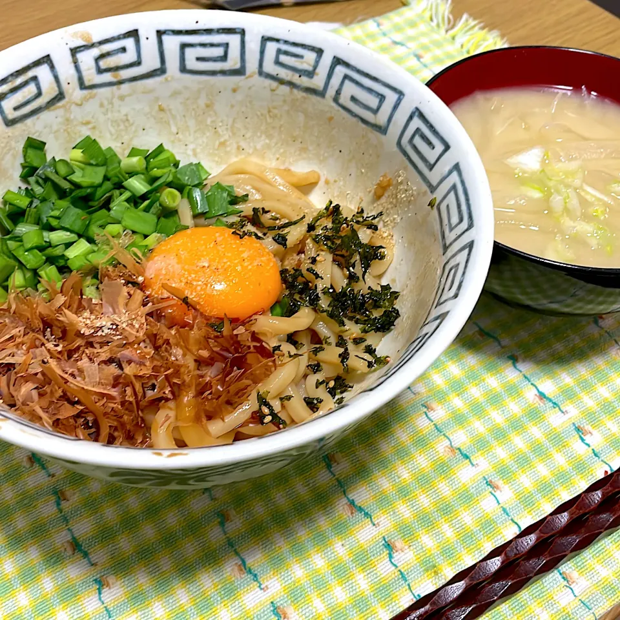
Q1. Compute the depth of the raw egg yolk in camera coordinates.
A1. 27.9cm

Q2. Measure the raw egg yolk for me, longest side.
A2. 4.1cm

